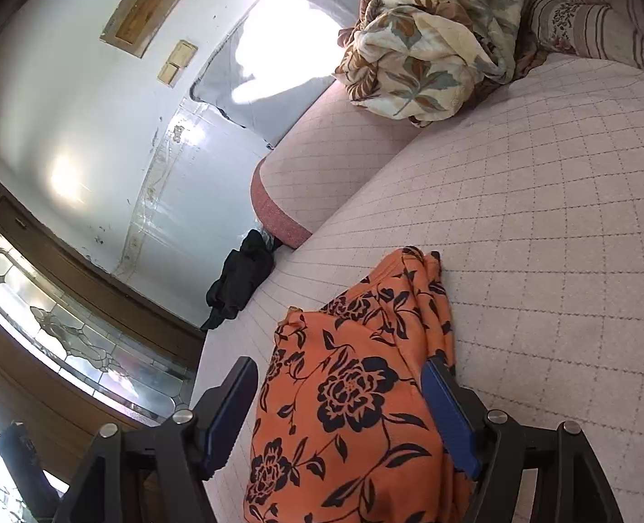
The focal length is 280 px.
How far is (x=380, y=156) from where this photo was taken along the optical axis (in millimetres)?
564

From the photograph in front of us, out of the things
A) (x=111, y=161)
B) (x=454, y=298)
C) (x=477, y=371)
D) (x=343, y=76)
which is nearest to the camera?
(x=477, y=371)

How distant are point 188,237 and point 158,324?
0.458 meters

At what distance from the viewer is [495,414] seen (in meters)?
0.064

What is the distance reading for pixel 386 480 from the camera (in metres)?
0.111

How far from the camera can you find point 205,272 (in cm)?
118.1

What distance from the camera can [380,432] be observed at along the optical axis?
137 millimetres

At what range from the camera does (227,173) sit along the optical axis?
91.1 cm

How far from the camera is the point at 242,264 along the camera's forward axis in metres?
0.709

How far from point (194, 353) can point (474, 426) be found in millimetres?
1354

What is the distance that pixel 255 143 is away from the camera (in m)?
0.846

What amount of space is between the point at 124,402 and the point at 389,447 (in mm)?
1161

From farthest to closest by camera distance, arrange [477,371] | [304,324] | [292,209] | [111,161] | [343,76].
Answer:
1. [111,161]
2. [292,209]
3. [343,76]
4. [304,324]
5. [477,371]

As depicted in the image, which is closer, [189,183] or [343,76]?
[343,76]

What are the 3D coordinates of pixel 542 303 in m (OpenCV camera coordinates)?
(0.151, 0.026, 0.147)

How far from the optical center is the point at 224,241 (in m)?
1.082

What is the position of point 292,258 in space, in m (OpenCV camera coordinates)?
(-0.070, -0.007, 0.663)

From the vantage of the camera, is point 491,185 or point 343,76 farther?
point 343,76

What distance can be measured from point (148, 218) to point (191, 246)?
9.38 inches

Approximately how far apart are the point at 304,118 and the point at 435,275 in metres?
0.565

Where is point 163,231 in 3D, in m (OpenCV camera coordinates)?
(-0.676, -0.139, 1.056)

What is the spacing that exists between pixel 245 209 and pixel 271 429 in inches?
34.58

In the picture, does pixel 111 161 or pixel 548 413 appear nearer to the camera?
pixel 548 413
